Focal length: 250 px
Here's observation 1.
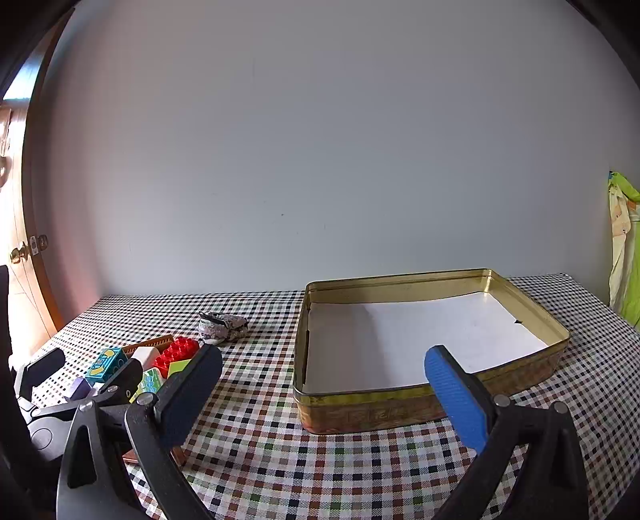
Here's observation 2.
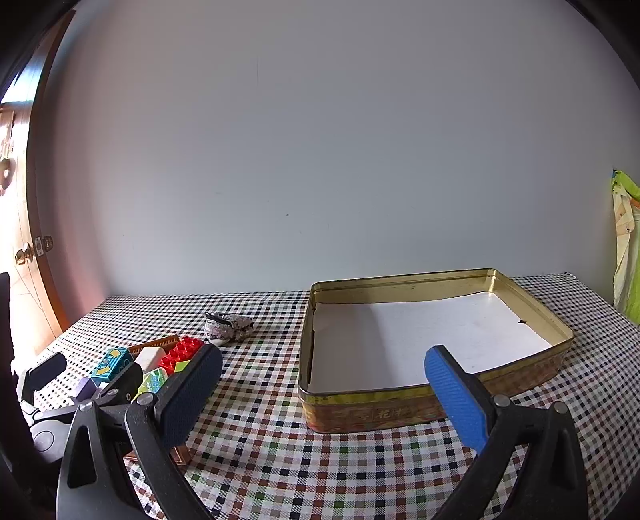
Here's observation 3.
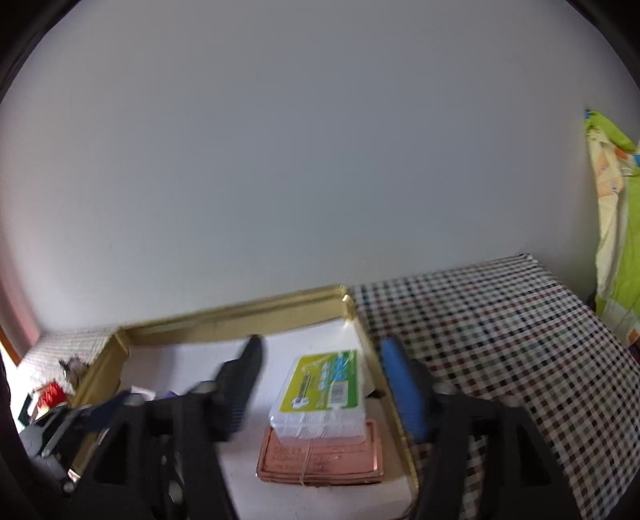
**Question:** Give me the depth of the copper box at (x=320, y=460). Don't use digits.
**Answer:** One hundred eight millimetres

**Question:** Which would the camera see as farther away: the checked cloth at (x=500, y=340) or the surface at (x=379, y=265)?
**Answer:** The surface at (x=379, y=265)

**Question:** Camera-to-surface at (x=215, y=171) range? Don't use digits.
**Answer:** Two hundred thirty millimetres

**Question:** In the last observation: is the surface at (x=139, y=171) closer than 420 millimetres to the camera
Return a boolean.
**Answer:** True

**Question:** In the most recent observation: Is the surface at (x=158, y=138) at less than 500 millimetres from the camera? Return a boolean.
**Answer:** True

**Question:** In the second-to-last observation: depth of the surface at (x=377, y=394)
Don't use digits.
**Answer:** One hundred forty-seven millimetres

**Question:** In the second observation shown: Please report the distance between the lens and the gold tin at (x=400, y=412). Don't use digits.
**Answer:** One hundred fifty-four millimetres

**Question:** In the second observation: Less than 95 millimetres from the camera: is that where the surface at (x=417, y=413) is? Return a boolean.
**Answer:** False

